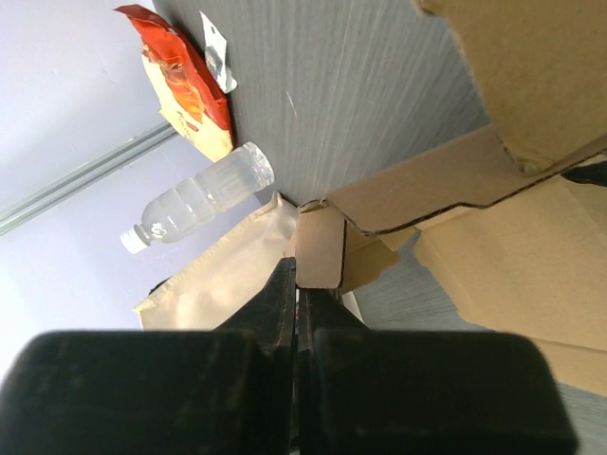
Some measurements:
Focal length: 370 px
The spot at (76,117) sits 25.0 inches from the camera.
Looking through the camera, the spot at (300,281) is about 4.6 inches away.
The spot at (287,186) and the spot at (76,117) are 16.9 inches apart.
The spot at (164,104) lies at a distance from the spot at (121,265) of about 13.0 inches.
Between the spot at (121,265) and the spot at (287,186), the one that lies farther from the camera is the spot at (121,265).
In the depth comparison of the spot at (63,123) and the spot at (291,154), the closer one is the spot at (291,154).
